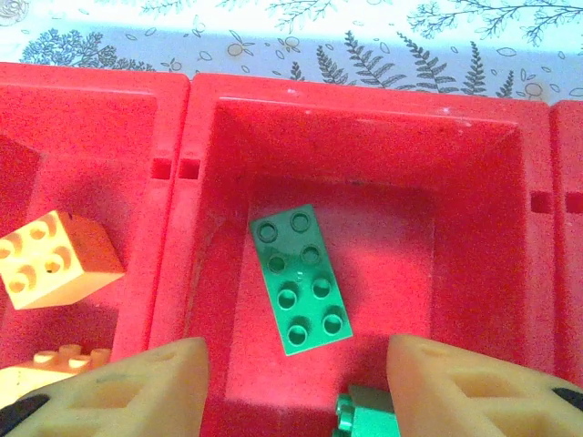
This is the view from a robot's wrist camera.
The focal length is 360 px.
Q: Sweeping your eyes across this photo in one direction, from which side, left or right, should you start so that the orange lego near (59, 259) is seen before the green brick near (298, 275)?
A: left
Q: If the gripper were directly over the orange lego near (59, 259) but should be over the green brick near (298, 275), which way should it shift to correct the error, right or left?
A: right
